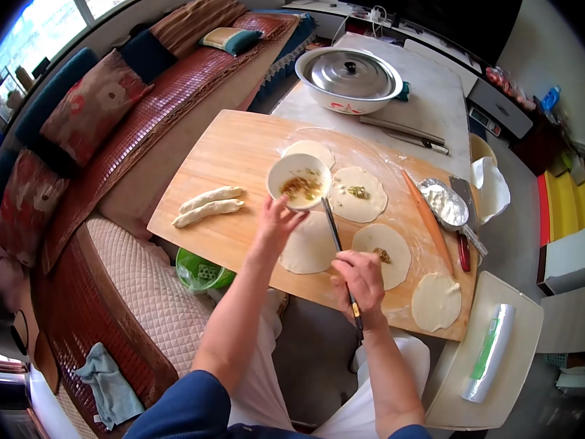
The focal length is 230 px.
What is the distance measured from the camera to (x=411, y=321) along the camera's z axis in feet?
1.44

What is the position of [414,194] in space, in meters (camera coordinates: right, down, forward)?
(0.329, -0.069, 0.540)

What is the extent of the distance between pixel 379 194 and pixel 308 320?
65.2 cm

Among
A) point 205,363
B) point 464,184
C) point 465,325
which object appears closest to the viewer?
point 205,363

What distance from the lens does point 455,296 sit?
0.45 metres

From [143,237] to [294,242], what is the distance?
79.1 cm

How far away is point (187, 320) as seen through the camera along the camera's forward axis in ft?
1.81

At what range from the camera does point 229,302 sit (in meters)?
0.36

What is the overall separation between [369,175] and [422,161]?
0.21 meters

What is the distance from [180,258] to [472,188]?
3.526 feet

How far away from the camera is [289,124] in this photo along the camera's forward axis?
68.1 cm

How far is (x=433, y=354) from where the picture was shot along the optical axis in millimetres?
509

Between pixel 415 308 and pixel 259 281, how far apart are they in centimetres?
37.4

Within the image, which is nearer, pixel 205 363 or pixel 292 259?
pixel 205 363

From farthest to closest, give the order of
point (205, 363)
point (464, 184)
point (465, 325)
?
1. point (464, 184)
2. point (465, 325)
3. point (205, 363)

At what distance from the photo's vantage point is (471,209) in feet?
1.76

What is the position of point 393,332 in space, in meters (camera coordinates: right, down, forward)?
(0.259, 0.283, 0.478)

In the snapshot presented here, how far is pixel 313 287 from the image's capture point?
47.1cm

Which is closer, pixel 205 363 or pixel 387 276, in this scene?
pixel 205 363

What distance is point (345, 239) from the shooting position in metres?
0.52

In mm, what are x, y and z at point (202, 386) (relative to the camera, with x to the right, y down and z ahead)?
(-122, 223, 224)

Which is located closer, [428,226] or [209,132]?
[428,226]

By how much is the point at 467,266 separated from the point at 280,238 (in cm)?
49.9
